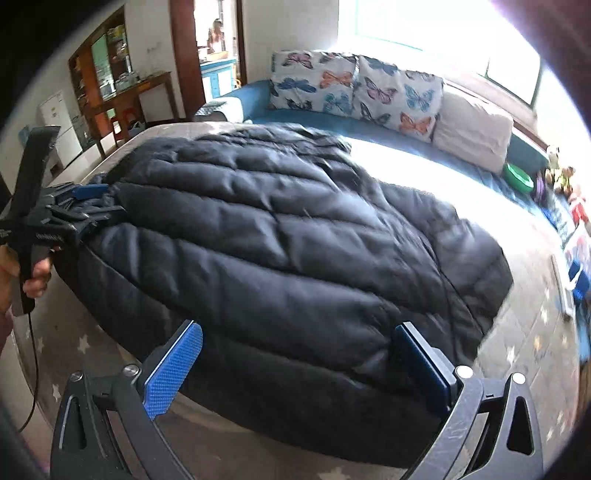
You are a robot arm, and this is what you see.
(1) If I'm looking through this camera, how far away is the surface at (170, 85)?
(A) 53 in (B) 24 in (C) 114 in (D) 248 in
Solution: (A)
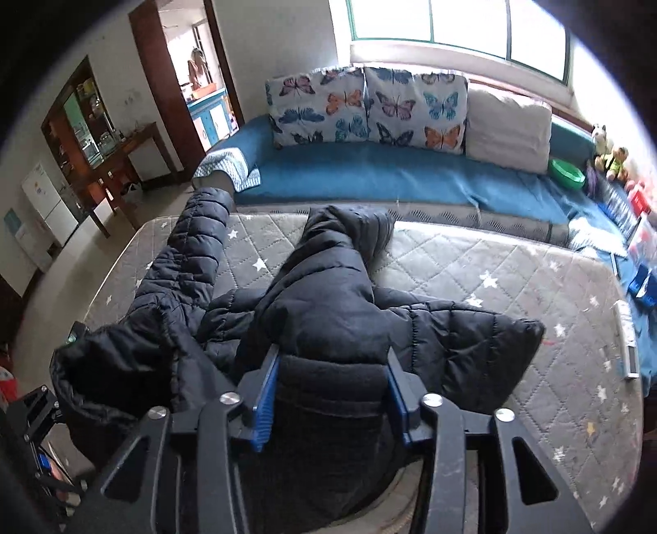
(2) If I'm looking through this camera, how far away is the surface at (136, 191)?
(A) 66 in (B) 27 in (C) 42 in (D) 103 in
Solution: (A)
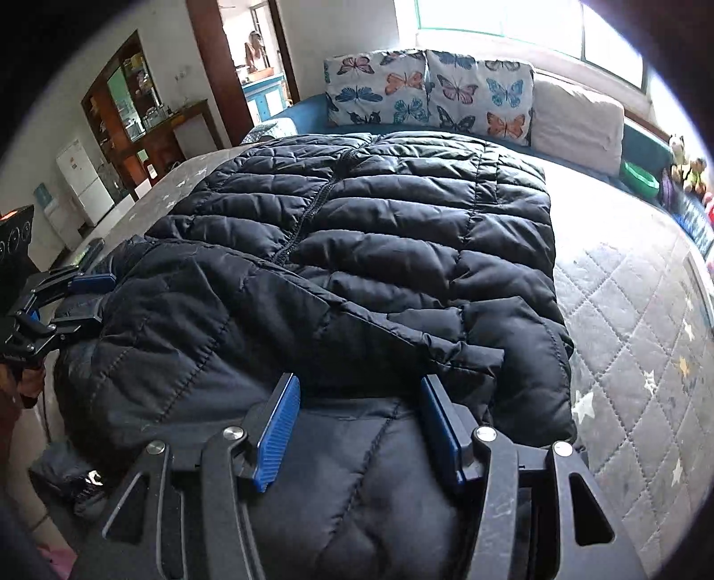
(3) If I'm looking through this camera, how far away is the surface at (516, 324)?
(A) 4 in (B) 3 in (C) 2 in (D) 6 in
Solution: (A)
